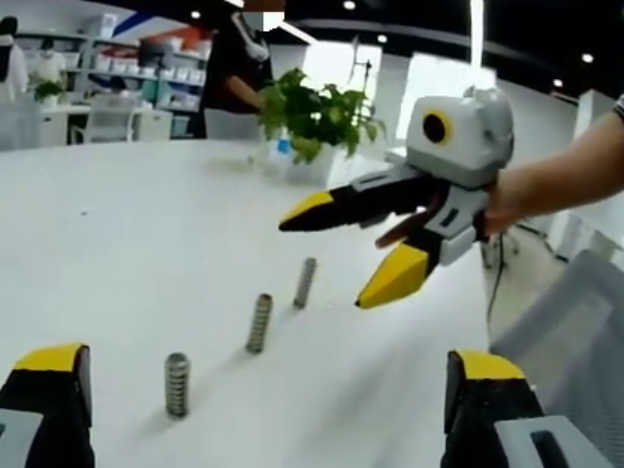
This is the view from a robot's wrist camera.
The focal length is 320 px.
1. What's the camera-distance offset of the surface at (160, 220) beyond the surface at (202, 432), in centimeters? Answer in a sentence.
The depth of the surface at (160, 220) exceeds that of the surface at (202, 432) by 28.8 cm.
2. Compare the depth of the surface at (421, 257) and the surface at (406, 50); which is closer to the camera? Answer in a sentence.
Between the surface at (406, 50) and the surface at (421, 257), the nearer to the camera turns out to be the surface at (421, 257).
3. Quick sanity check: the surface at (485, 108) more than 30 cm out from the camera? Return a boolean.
false
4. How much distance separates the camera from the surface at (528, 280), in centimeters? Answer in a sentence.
In camera coordinates, the surface at (528, 280) has a depth of 269.6 cm.
